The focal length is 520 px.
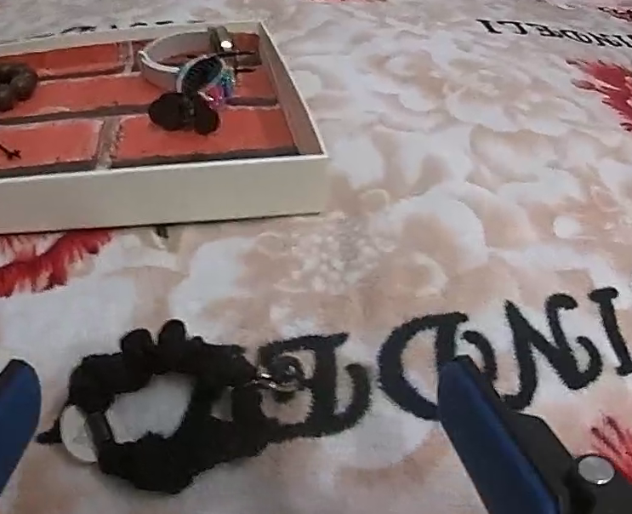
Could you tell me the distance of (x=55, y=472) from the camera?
5.76 inches

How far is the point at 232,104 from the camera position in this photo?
35.5 cm

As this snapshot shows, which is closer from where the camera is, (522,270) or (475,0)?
(522,270)

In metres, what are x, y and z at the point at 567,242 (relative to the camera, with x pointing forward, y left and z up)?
(0.251, -0.132, 0.005)

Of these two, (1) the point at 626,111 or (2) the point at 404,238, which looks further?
(1) the point at 626,111

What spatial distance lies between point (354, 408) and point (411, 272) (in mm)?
74

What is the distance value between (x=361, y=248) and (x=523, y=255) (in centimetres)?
8.0

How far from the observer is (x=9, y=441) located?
3.46 inches

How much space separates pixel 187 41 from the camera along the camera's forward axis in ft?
1.26

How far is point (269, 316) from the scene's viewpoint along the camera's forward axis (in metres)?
0.21

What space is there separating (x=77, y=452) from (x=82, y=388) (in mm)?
23

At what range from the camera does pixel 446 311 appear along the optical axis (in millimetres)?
213

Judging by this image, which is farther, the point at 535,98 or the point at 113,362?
the point at 535,98

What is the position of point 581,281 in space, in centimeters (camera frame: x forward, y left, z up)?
(22.9, -12.8, -1.4)

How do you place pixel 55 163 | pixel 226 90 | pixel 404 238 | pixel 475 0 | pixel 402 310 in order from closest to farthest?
pixel 402 310 < pixel 404 238 < pixel 55 163 < pixel 226 90 < pixel 475 0

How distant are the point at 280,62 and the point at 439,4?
0.35m

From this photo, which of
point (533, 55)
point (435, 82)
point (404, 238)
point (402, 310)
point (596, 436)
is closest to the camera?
point (596, 436)

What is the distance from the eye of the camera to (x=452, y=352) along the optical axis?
0.20 m

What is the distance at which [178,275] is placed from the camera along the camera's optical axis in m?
0.23

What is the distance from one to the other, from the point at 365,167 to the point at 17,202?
0.616 feet

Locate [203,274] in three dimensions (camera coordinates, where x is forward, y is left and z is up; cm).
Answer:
(23.1, 5.0, -0.8)

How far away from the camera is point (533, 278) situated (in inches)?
9.03

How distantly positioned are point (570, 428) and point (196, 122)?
10.44 inches
